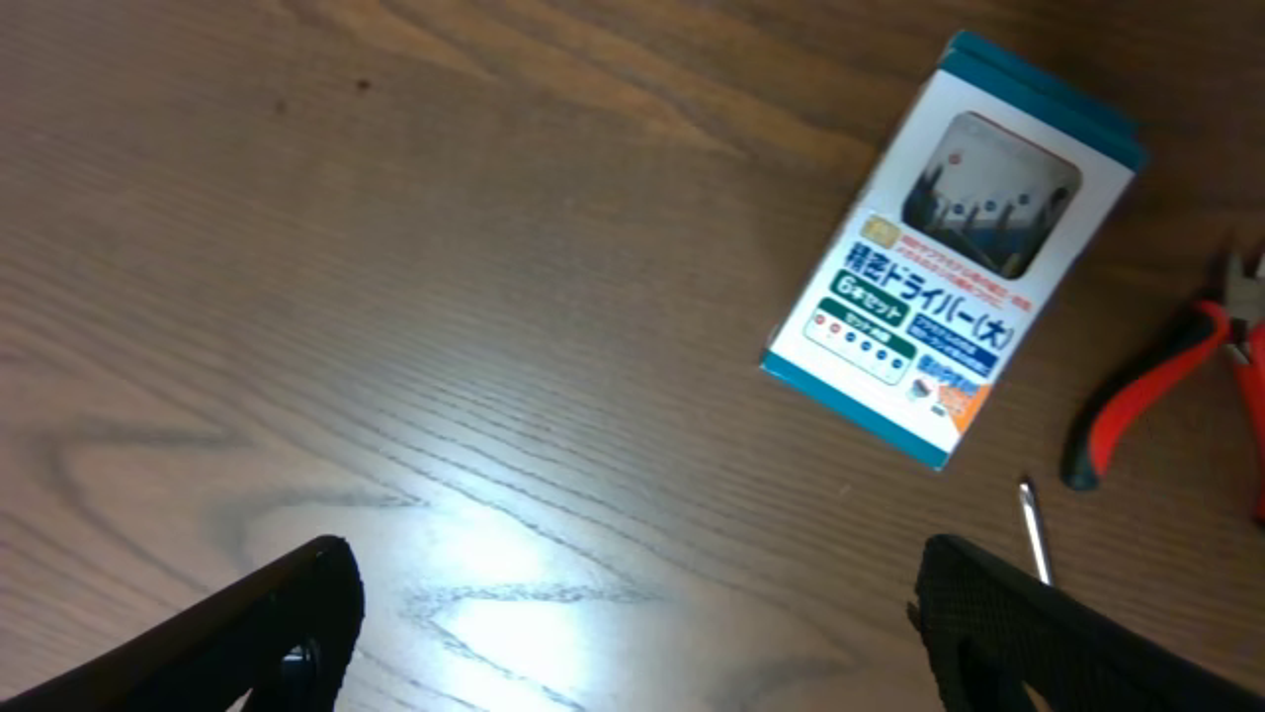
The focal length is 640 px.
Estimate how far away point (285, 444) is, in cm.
28.1
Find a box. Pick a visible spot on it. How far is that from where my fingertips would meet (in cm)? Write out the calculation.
Where the fingertips would meet: pixel (625, 588), depth ≈ 9.5 cm
Box: pixel (1009, 167), depth ≈ 22.3 cm
Ahead = object depth - fingertip depth = 22.3 - 9.5 = 12.8 cm
Right of the fingertips ≈ 13.4 cm
Down from the fingertips ≈ -10.0 cm
Straight-line distance = sqrt(ahead^2 + right^2 + down^2) = sqrt(12.8^2 + 13.4^2 + (-10.0)^2) = 21.1 cm
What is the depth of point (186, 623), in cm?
6.6
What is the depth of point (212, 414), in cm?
28.4
